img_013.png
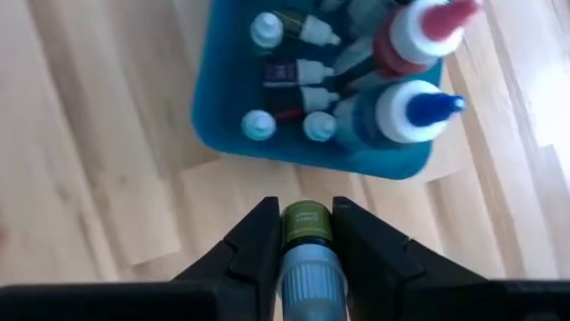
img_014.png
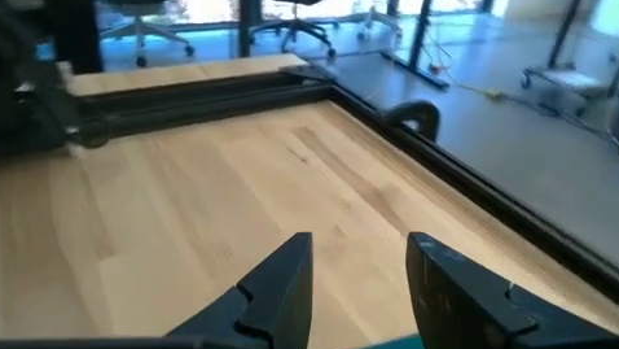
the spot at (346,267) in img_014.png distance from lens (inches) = 12
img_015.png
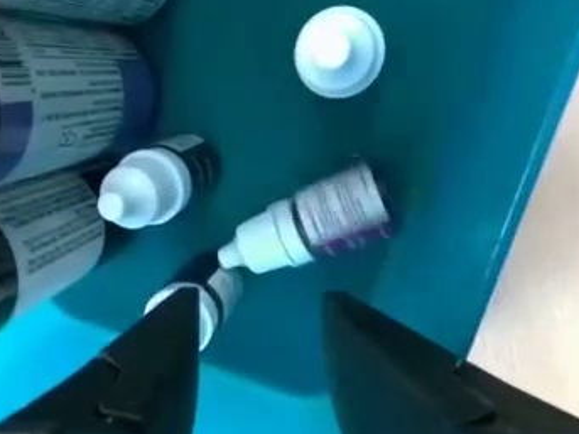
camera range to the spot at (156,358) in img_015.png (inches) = 3
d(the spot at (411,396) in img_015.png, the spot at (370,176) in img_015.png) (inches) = 3
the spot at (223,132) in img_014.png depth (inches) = 19
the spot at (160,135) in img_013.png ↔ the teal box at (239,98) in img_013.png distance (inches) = 2
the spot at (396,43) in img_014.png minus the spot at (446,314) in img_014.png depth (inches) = 136
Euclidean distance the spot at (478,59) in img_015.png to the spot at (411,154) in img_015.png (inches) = 1
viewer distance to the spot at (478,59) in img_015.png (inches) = 5
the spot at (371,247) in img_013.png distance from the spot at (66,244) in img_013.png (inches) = 9
